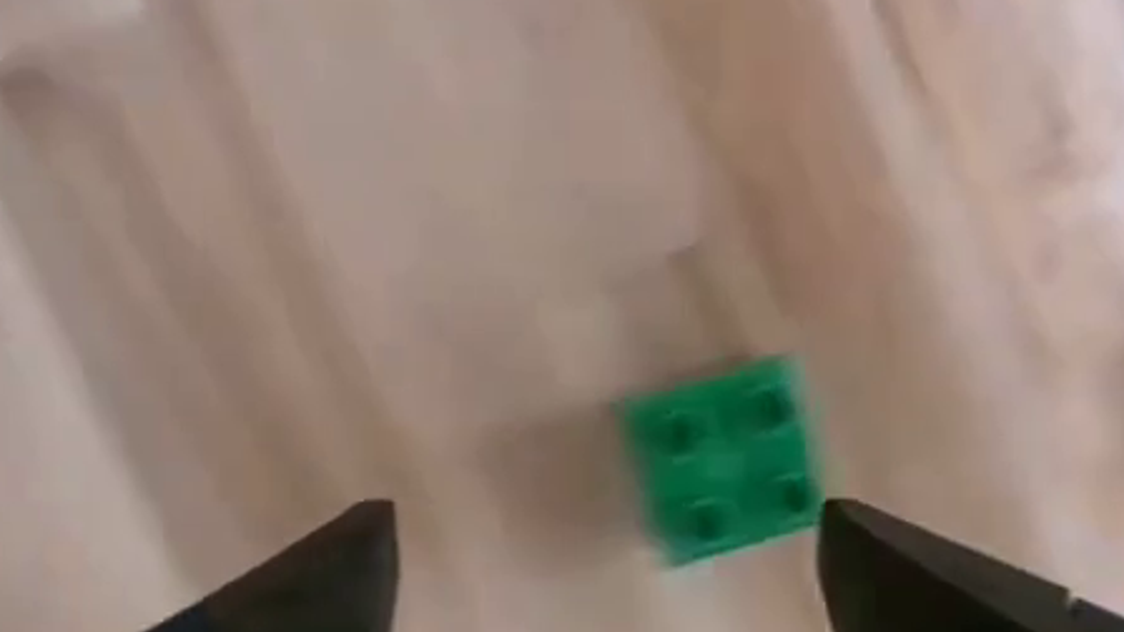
[INFO] the small square green block_width: 3.3 cm
[INFO] lens-to-small square green block distance: 15.8 cm
